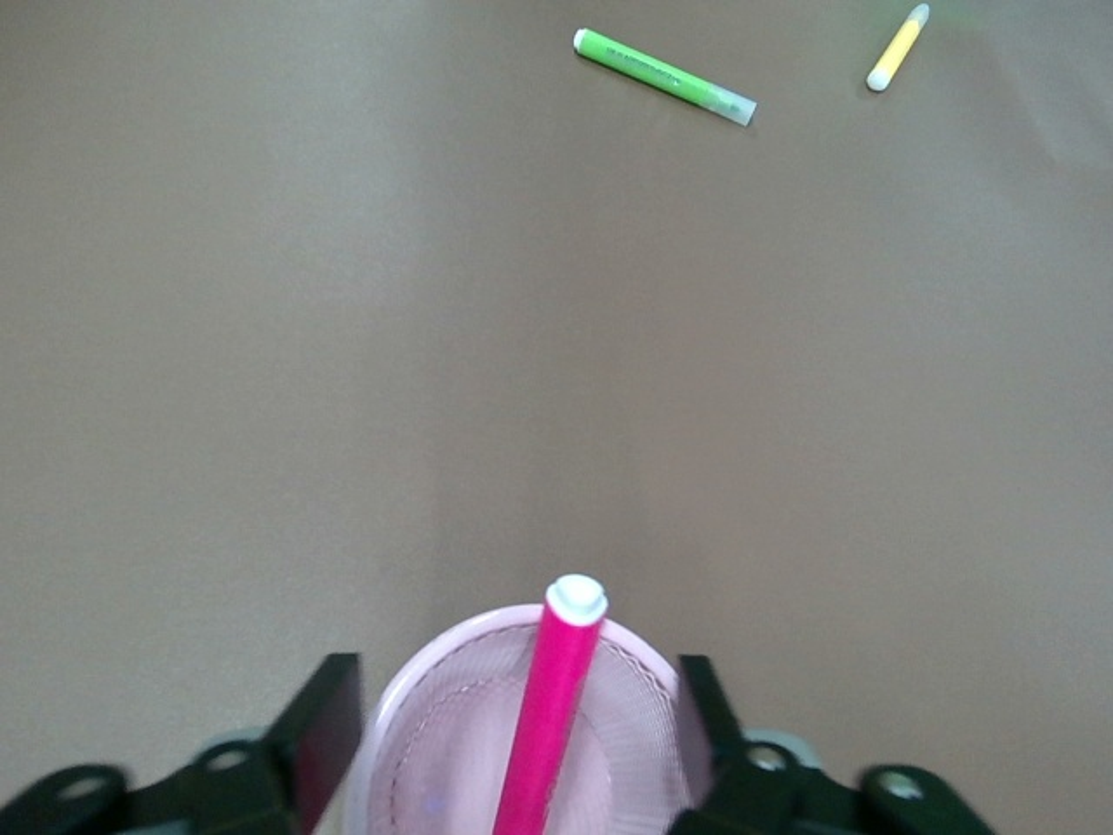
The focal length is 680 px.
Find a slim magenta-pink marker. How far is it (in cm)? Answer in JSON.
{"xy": [550, 714], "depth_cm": 18.0}
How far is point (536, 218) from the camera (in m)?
0.38
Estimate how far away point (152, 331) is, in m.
0.30
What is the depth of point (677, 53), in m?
0.48
